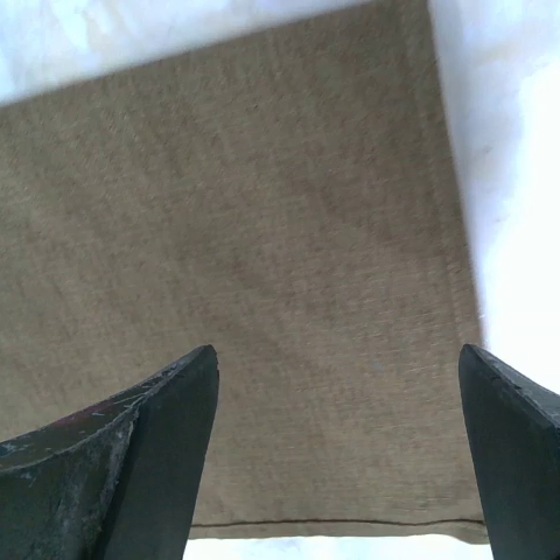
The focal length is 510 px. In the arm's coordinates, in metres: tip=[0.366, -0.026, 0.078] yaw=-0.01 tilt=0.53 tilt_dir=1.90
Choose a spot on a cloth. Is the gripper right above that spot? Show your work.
Cloth: pixel (204, 198)
Spot straight below the gripper: (369, 279)
Error right in the picture ≈ -0.068 m
Error up in the picture ≈ 0.030 m
Picture right, in the arm's axes = (cos(yaw), sin(yaw)) = (cos(-0.01), sin(-0.01)) = (1.000, -0.010)
Picture up, in the arm's axes = (-sin(yaw), cos(yaw)) = (0.010, 1.000)
Move = error right × picture right + error up × picture up = -0.068 × (1.000, -0.010) + 0.030 × (0.010, 1.000) = (-0.068, 0.031) m
Goal = tip + move = (0.366, -0.026) + (-0.068, 0.031) = (0.298, 0.005) m
Length of the move = √((-0.068)² + 0.031²) = 0.075 m
Lined up (within 0.02 m)? 0.075 ≥ 0.02, so no
